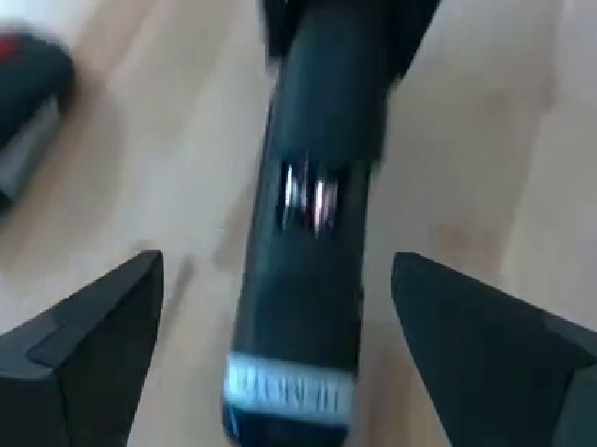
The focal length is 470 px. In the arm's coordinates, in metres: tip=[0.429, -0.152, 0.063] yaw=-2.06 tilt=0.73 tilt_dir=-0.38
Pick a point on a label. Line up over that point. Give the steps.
Label: at (279, 388)
Going straight down, the gripper lands at: (279, 303)
Gap right in the picture ≈ -0.001 m
Gap up in the picture ≈ -0.026 m
Picture right, in the arm's axes = (cos(yaw), sin(yaw)) = (cos(-2.06), sin(-2.06)) = (-0.470, -0.883)
Picture up, in the arm's axes = (-sin(yaw), cos(yaw)) = (0.883, -0.470)
Move = gap right × picture right + gap up × picture up = -0.001 × (-0.470, -0.883) + (-0.026) × (0.883, -0.470) = (-0.022, 0.013) m
Goal = tip + move = (0.429, -0.152) + (-0.022, 0.013) = (0.407, -0.139) m
Distance to move = √((-0.022)² + 0.013²) = 0.026 m
Already lined up (within 0.02 m)? 0.026 ≥ 0.02, so no
